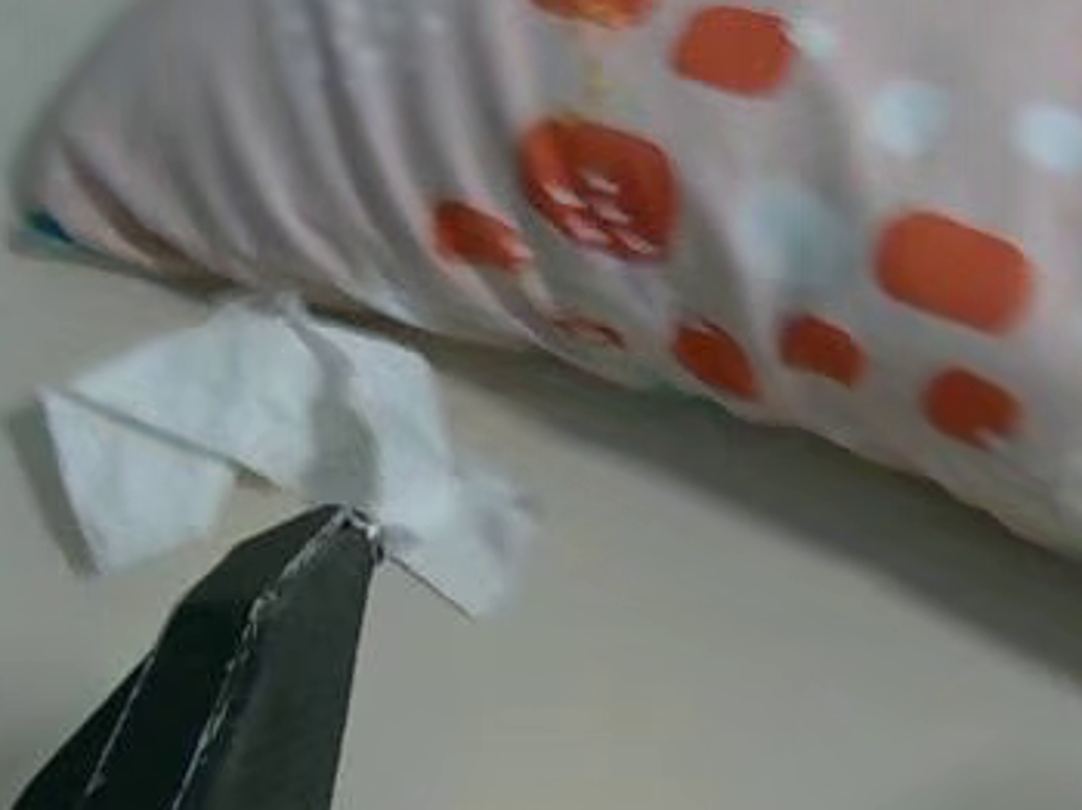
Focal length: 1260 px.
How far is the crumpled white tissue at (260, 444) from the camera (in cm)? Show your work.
True size ~ 14.1 cm
Edge pixels: (10, 417), (493, 469)
Size in pixels = sqrt((493 - 10)**2 + (469 - 417)**2) = 486 px
Distance = focal length * true size / size in pixels = 1260 * 14.1 / 486 = 36.6 cm
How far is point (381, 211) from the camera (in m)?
0.35
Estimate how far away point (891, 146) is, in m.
0.31
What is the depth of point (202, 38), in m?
0.36
